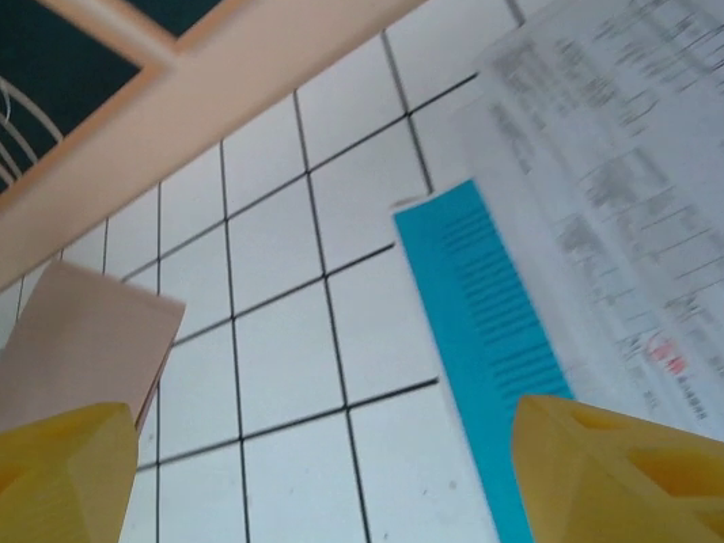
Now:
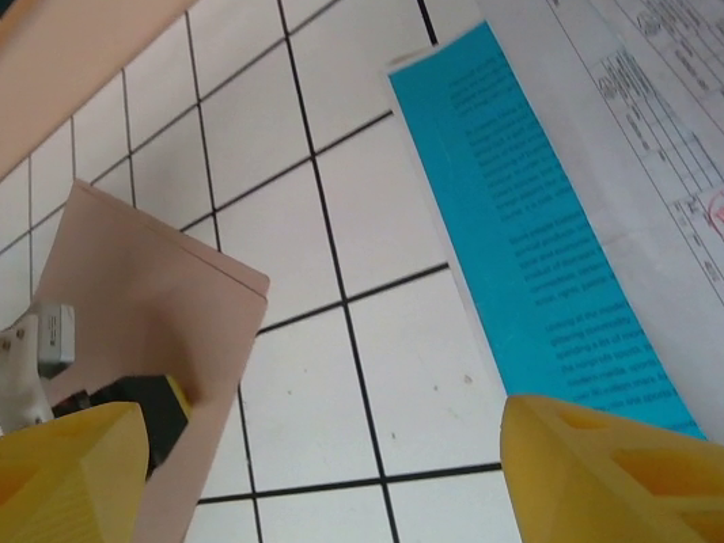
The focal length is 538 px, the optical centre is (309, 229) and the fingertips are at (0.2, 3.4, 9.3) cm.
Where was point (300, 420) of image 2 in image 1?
[300, 518]
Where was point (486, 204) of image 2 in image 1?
[471, 329]
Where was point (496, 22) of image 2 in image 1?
[480, 180]
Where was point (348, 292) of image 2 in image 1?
[350, 399]
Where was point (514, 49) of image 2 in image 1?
[494, 204]
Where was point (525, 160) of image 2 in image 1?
[502, 296]
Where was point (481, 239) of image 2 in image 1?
[466, 360]
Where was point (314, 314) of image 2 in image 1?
[318, 417]
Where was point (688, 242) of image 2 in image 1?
[631, 374]
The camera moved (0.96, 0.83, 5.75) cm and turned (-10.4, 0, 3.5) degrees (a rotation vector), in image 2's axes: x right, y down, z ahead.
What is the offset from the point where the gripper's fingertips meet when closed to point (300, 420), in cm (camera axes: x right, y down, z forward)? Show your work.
Match in image 1: (300, 518)
Lens distortion: small, but the shift is too small to rely on once the turn is undone
Depth by eye ≈ 32.8 cm
Right of the camera = (x - centre x) * depth / focal length = (300 - 309) * 32.8 / 538 = -0.5 cm
Down from the camera = (y - centre y) * depth / focal length = (420 - 229) * 32.8 / 538 = 11.6 cm
Offset = (right, down, depth) - fingertips = (-0.5, 11.6, 32.8) - (0.2, 3.4, 9.3) = (-0.7, 8.2, 23.5) cm
Between the fingers? no
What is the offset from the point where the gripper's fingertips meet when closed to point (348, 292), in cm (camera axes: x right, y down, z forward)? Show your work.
Match in image 1: (350, 399)
Lens distortion: small
Corrected for the turn = (350, 399) rotated by (10.4, 0, -3.5) degrees = (355, 294)
Disparity in x = 355 - 348 = 7 px, too small to triangulate
Depth by eye ≈ 32.1 cm
Right of the camera = (x - centre x) * depth / focal length = (348 - 309) * 32.1 / 538 = 2.3 cm
Down from the camera = (y - centre y) * depth / focal length = (292 - 229) * 32.1 / 538 = 3.8 cm
Offset = (right, down, depth) - fingertips = (2.3, 3.8, 32.1) - (0.2, 3.4, 9.3) = (2.1, 0.4, 22.8) cm
Between the fingers? no
